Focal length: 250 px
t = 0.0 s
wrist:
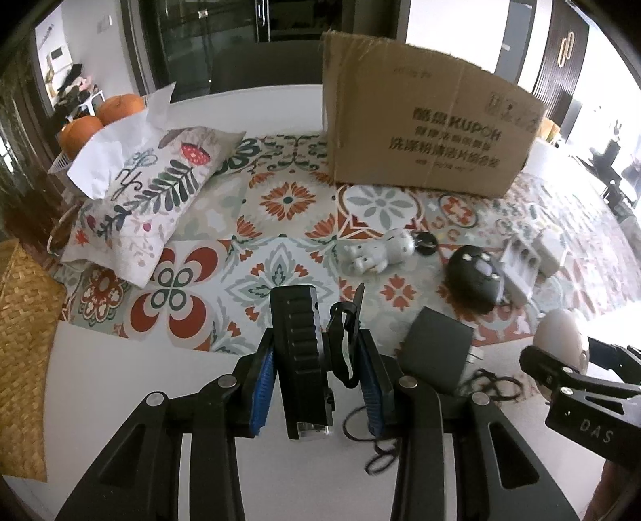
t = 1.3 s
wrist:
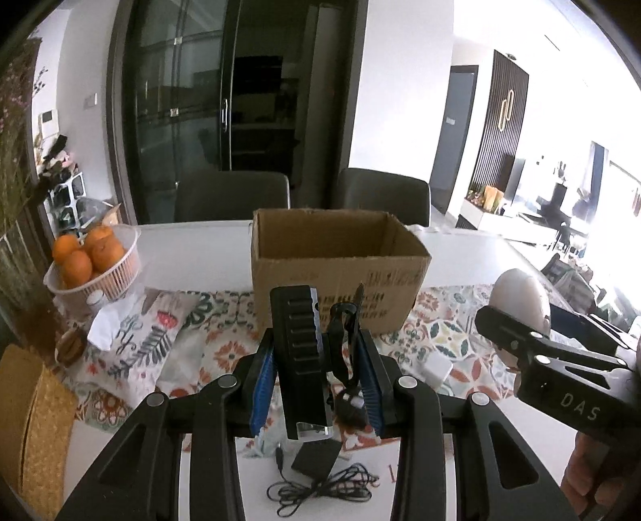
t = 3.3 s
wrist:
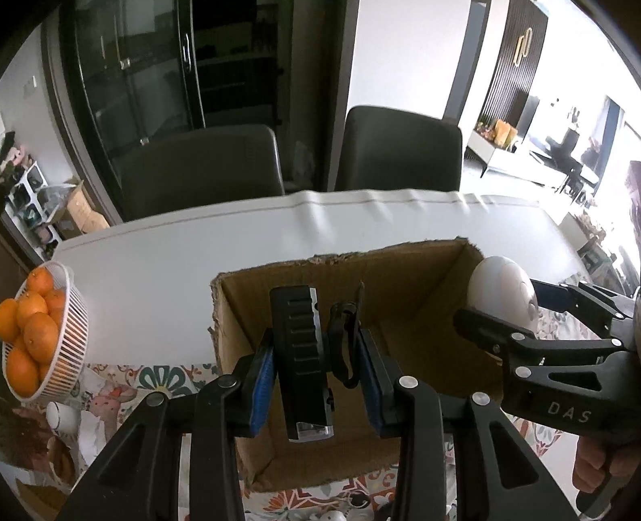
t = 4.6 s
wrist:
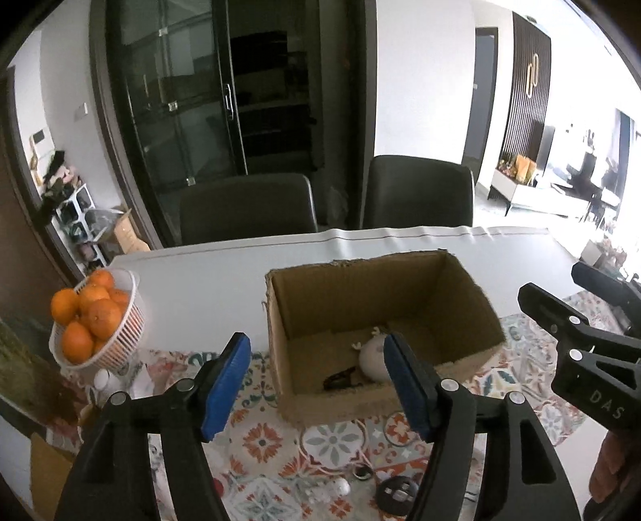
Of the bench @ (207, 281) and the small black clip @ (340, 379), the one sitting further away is the bench.
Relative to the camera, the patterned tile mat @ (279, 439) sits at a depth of 25.9 centimeters.
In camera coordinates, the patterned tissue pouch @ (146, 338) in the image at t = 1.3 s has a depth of 26.4 centimeters.
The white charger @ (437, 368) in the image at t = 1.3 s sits 30.6 centimeters from the camera.
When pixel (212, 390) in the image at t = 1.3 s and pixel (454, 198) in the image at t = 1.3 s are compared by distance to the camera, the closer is pixel (212, 390) in the image at t = 1.3 s.
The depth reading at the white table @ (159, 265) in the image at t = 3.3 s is 34.8 centimeters.
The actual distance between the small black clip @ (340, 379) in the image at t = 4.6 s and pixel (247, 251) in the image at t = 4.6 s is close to 35.3 centimeters.
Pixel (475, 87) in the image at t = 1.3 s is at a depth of 196.6 centimeters.
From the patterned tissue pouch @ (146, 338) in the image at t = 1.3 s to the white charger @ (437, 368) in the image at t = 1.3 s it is 41.1 centimeters.
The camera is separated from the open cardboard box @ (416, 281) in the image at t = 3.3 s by 24.6 centimeters.
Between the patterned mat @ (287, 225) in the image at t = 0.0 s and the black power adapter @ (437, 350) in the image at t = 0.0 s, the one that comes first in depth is the black power adapter.
